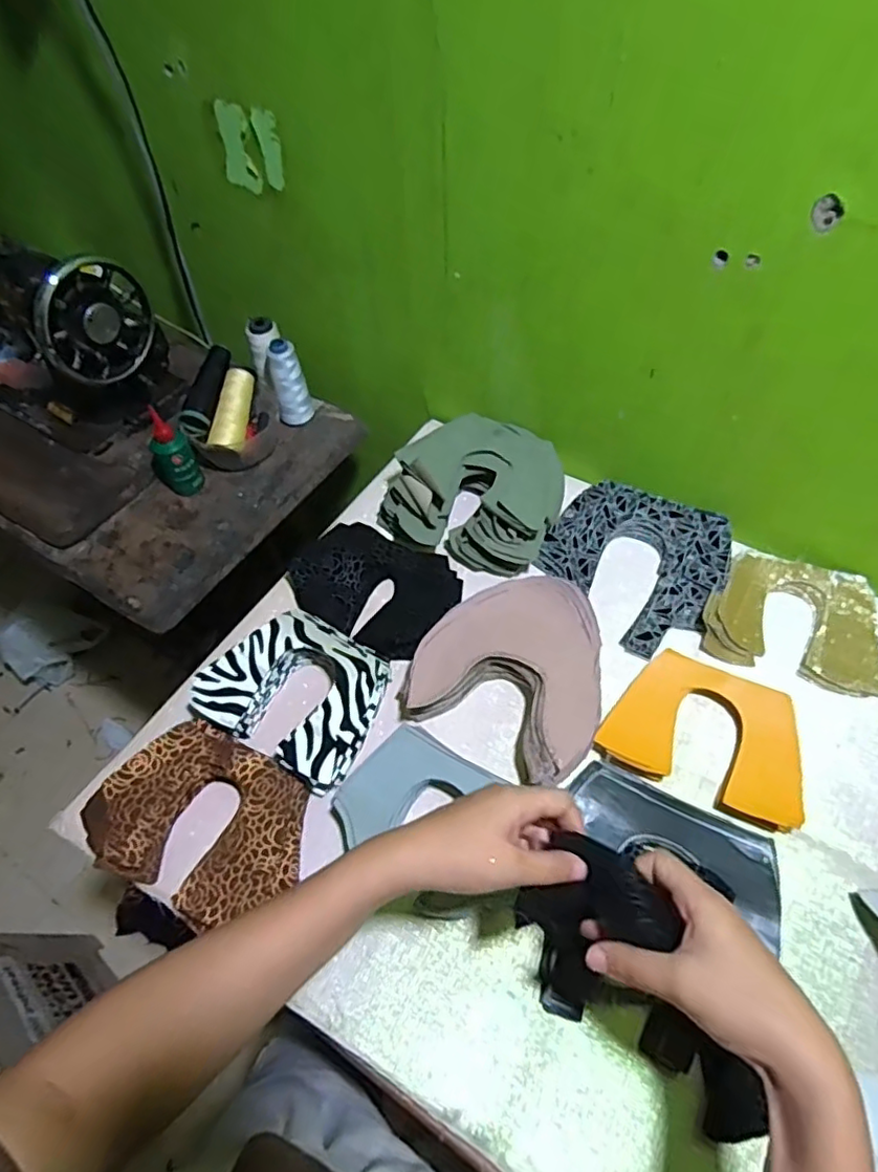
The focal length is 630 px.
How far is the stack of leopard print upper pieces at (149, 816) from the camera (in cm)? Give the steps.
Endpoints: (122, 764), (289, 888)
Physical size ≈ 18.0 cm
Size in the image = √((289 - 122)² + (888 - 764)²) = 208 px
Depth = focal length × physical size / size in the image = 630 × 18.0 / 208 = 54.5 cm
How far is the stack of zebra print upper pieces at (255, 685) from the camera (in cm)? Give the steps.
Endpoints: (196, 674), (349, 771)
Physical size ≈ 17.3 cm
Size in the image = √((349 - 196)² + (771 - 674)²) = 181 px
Depth = focal length × physical size / size in the image = 630 × 17.3 / 181 = 60.2 cm
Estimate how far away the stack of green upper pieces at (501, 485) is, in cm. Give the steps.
Endpoints: (395, 455), (557, 518)
Physical size ≈ 19.8 cm
Size in the image = √((557 - 395)² + (518 - 455)²) = 174 px
Depth = focal length × physical size / size in the image = 630 × 19.8 / 174 = 71.7 cm
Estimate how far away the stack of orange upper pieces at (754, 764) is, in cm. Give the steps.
Endpoints: (597, 730), (804, 820)
Physical size ≈ 20.2 cm
Size in the image = √((804 - 597)² + (820 - 730)²) = 226 px
Depth = focal length × physical size / size in the image = 630 × 20.2 / 226 = 56.3 cm
